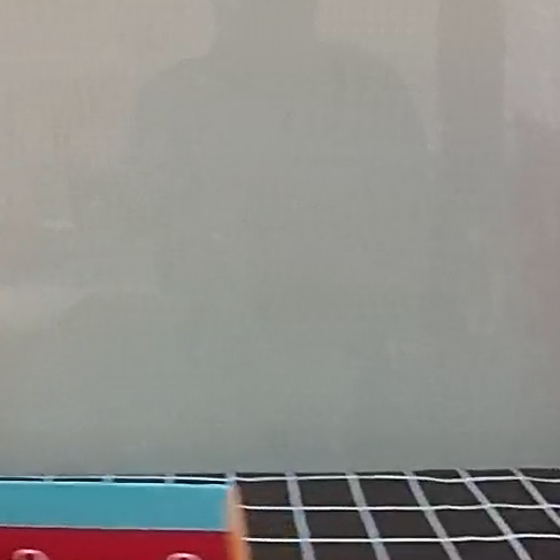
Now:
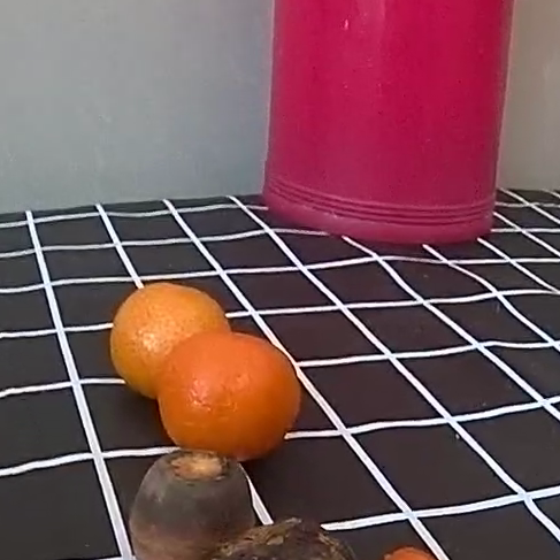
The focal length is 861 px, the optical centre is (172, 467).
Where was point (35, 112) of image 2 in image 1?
[461, 384]
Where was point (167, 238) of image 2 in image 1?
out of view
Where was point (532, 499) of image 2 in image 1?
out of view
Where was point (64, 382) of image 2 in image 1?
out of view
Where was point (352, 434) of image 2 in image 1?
out of view
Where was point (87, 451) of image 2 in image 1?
out of view
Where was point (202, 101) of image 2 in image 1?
out of view
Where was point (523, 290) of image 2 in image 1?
out of view
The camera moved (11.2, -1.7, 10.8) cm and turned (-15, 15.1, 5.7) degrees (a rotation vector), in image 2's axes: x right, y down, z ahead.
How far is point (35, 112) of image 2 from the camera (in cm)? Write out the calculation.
In image 1: (461, 384)
Lens distortion: too large to triangulate
Depth by eye ≈ 45.2 cm
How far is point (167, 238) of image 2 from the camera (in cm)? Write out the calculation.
In image 1: out of view, so can't triangulate
Depth by eye ≈ 40.8 cm
